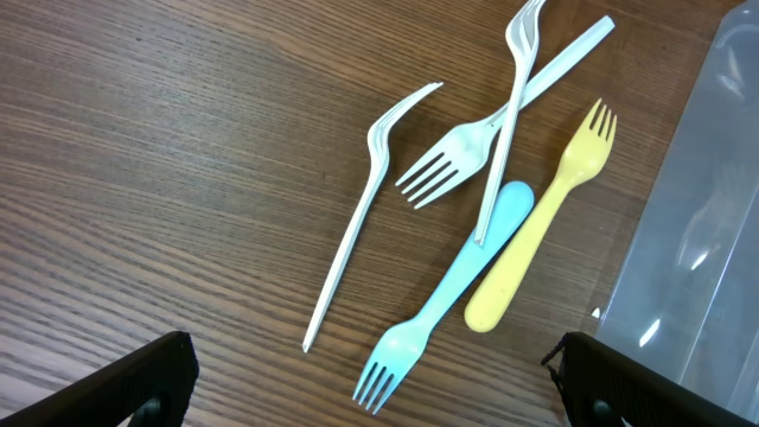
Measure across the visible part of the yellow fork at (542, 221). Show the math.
Actual size ≈ 15.7 cm
Opposite edges: (474, 330), (611, 114)
Size in the image = √((611 - 474)² + (330 - 114)²) = 256 px
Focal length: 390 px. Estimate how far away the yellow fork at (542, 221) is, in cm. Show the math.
Depth = focal length · actual size / size in the image = 390 · 15.7 / 256 = 23.9 cm
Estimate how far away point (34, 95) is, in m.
0.20
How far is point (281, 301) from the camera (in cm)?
22.0
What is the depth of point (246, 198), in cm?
21.6
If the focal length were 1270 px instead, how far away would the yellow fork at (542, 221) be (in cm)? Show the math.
Depth = focal length · actual size / size in the image = 1270 · 15.7 / 256 = 77.9 cm
